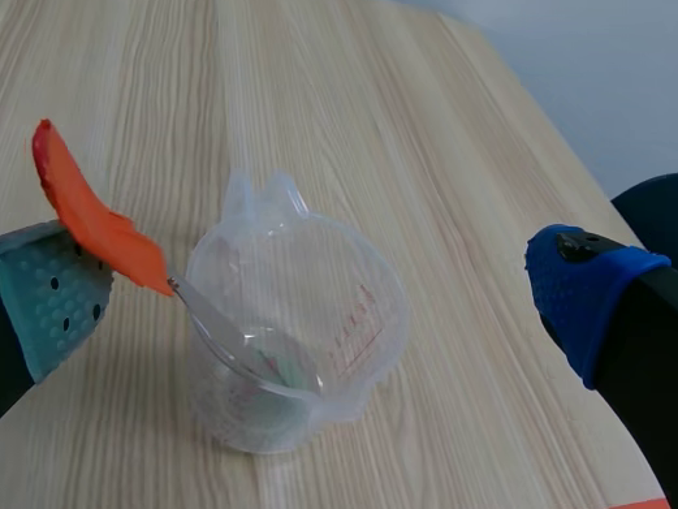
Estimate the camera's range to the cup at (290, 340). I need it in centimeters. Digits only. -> 29
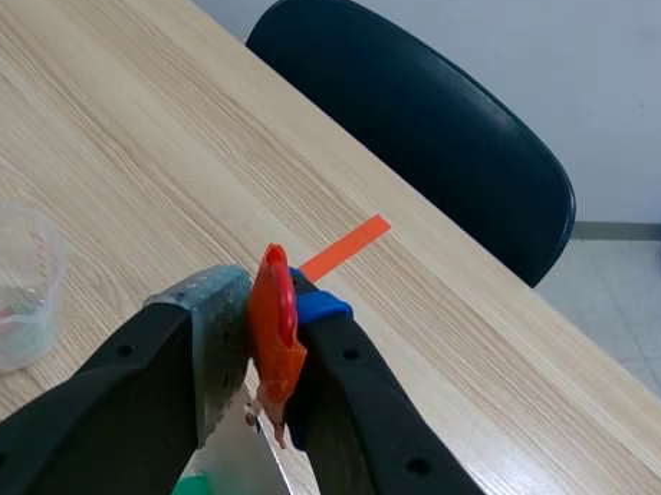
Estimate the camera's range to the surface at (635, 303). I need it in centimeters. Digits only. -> 160
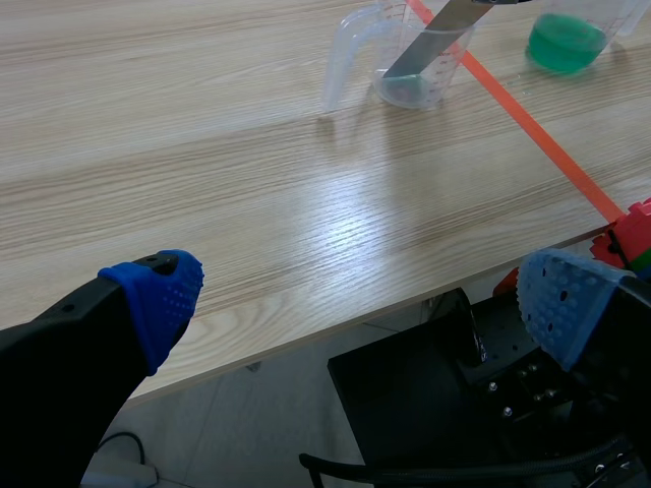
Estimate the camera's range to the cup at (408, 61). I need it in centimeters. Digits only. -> 34
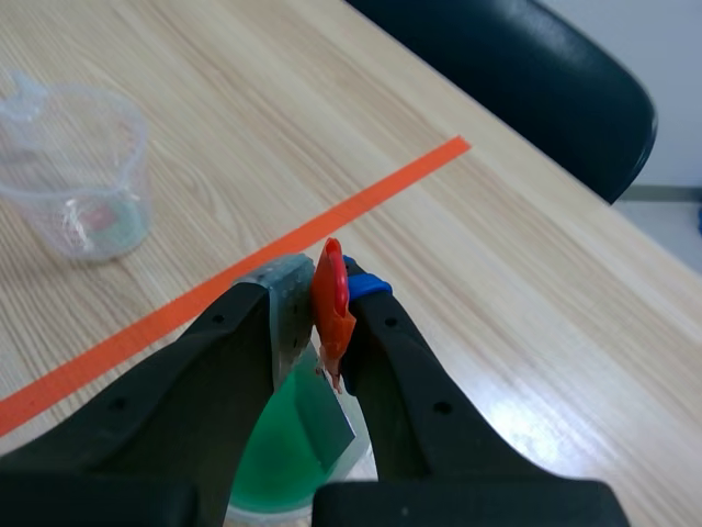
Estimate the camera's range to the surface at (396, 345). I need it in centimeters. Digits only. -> 8
